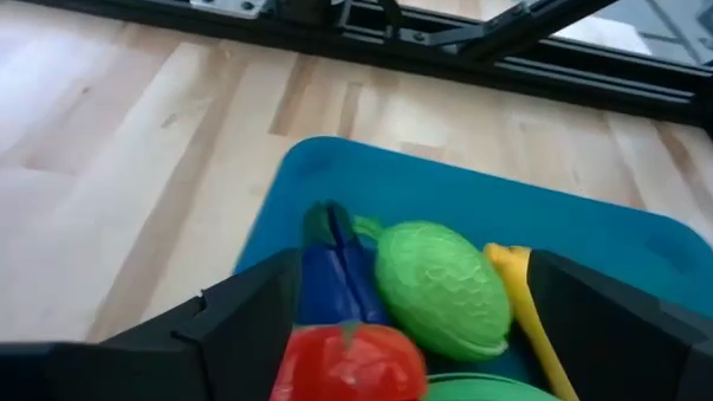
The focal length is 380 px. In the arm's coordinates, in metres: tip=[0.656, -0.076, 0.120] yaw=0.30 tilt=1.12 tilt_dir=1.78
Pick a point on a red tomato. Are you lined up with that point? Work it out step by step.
Red tomato: pixel (349, 362)
Going straight down, the gripper lands at: (390, 326)
Gap right in the image ≈ -0.014 m
Gap up in the image ≈ -0.015 m
Image right, in the arm's axes = (cos(yaw), sin(yaw)) = (cos(0.30), sin(0.30)) = (0.955, 0.296)
Image up, in the arm's axes = (-sin(yaw), cos(yaw)) = (-0.296, 0.955)
Move = gap right · image right + gap up · image up = -0.014 · (0.955, 0.296) + (-0.015) · (-0.296, 0.955) = (-0.009, -0.018) m
New position = tip + move = (0.656, -0.076) + (-0.009, -0.018) = (0.647, -0.094) m
Length of the move = √((-0.009)² + (-0.018)²) = 0.02012 m
Lined up (within 0.02 m)? 0.02012 ≥ 0.02, so no
